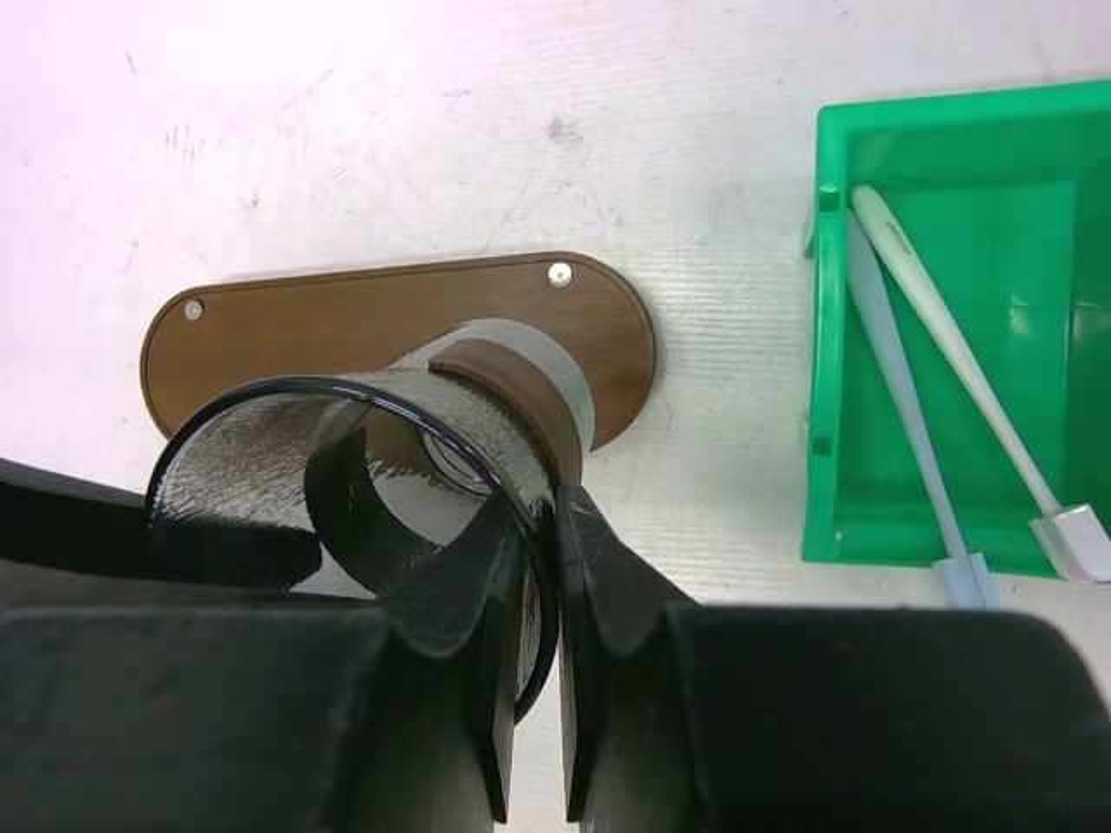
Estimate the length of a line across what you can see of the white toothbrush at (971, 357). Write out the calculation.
Real size ≈ 17.6 cm
Endpoints: (881, 197), (1096, 579)
Size in the image = √((1096 - 881)² + (579 - 197)²) = 438 px
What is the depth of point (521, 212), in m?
0.36
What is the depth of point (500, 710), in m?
0.08
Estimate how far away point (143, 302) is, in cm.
43.8
